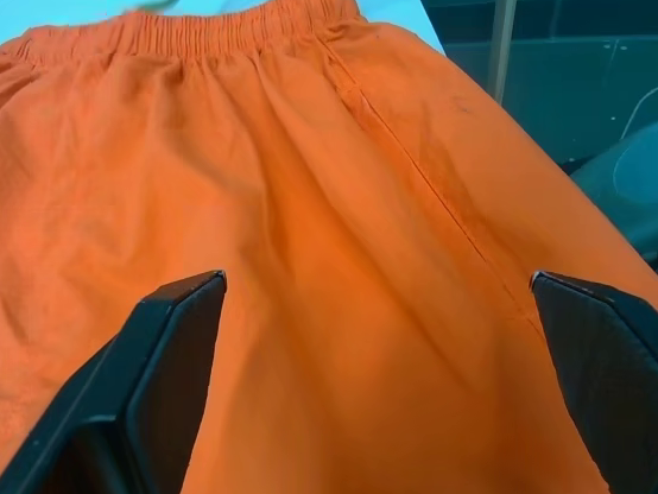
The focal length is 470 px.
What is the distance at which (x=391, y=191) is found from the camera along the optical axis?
0.18 metres

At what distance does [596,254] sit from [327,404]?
9.7cm

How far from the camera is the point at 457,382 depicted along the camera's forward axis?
136mm

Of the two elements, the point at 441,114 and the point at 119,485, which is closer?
the point at 119,485

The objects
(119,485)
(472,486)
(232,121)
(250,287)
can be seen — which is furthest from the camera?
(232,121)

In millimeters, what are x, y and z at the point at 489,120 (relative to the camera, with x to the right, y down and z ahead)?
(64, -50, 186)

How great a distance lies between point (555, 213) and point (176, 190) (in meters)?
0.15

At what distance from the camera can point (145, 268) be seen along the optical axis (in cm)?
18.8

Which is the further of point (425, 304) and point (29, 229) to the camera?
point (29, 229)

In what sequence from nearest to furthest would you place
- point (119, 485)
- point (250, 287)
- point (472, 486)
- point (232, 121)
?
point (119, 485) → point (472, 486) → point (250, 287) → point (232, 121)

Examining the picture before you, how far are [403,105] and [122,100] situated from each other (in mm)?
145

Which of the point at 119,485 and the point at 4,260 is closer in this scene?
the point at 119,485

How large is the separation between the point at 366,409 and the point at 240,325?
4.9 centimetres

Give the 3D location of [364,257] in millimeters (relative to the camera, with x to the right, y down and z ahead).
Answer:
(13, 4, 168)

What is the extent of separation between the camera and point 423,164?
0.18 meters

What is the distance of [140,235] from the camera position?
195 millimetres

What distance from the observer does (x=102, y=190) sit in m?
0.21

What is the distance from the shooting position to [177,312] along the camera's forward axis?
0.08 metres

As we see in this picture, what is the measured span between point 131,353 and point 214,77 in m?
0.21

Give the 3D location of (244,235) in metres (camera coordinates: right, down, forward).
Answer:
(-0.031, -0.004, 0.174)

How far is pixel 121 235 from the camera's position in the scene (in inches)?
7.76

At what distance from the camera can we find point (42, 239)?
207mm

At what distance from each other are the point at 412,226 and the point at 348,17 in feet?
0.50
